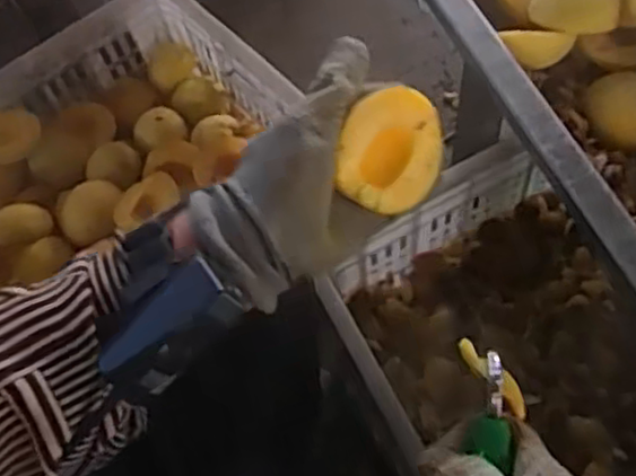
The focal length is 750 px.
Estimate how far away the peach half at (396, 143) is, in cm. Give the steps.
Opposite edges: (389, 84), (389, 217)
Actual span ≈ 7.8 cm
Apparent span = 217 - 84 = 133 px
Depth = focal length · actual span / apparent span = 750 · 7.8 / 133 = 44.0 cm
